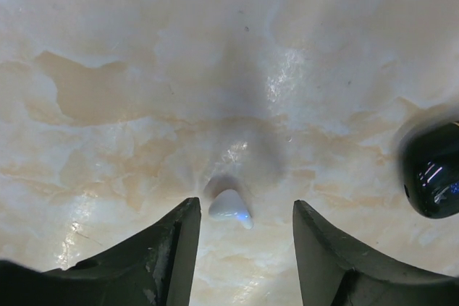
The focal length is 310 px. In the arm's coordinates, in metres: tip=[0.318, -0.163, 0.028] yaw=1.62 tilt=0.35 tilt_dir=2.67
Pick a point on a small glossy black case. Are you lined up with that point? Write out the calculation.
Small glossy black case: pixel (449, 156)
Where the gripper would land: (238, 189)
Error right in the image ≈ 0.097 m
Error up in the image ≈ 0.022 m
Image right, in the arm's axes = (cos(yaw), sin(yaw)) = (cos(1.62), sin(1.62)) = (-0.049, 0.999)
Image up, in the arm's axes = (-sin(yaw), cos(yaw)) = (-0.999, -0.049)
Move = error right * image right + error up * image up = 0.097 * (-0.049, 0.999) + 0.022 * (-0.999, -0.049) = (-0.027, 0.096) m
Goal = tip + move = (0.318, -0.163) + (-0.027, 0.096) = (0.291, -0.067) m
Length of the move = sqrt((-0.027)^2 + 0.096^2) = 0.100 m
Lined up (within 0.02 m)? 0.100 >= 0.02, so no
